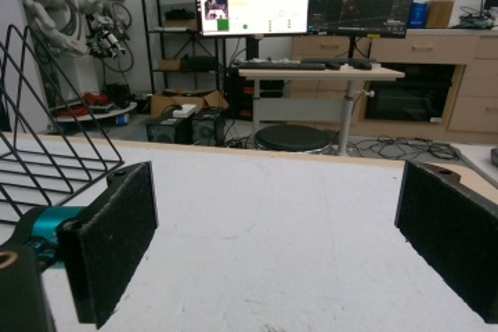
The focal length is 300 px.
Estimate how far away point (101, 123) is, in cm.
284.2
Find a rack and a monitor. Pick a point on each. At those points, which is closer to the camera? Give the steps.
Rack: at (21, 183), depth ≈ 37.0 cm
Monitor: at (374, 18), depth ≈ 163.4 cm
Compare the depths: 37.0 < 163.4
Closer to the camera: rack
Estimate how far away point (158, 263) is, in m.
0.244
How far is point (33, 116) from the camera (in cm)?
226.7
